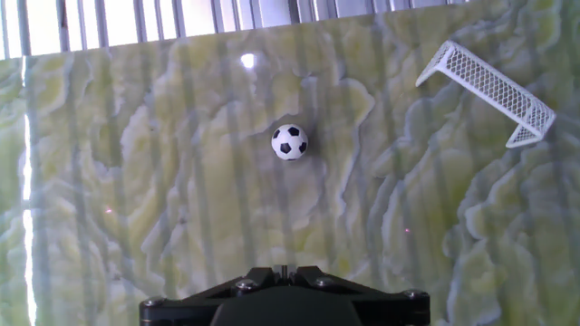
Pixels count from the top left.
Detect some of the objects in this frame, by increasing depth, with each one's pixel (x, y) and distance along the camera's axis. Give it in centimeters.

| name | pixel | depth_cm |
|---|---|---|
| white toy soccer goal | [534, 119] | 35.8 |
| black and white soccer ball | [289, 142] | 38.1 |

